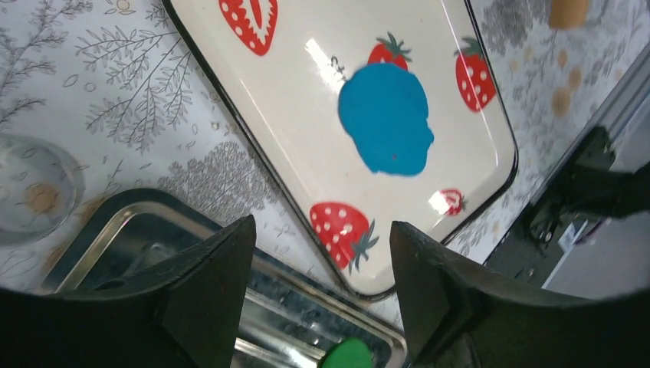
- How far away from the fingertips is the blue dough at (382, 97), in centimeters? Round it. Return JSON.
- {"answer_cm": 21}
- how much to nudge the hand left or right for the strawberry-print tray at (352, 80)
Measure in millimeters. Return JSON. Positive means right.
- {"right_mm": 26}
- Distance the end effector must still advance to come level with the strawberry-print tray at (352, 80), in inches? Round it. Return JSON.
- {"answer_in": 8}
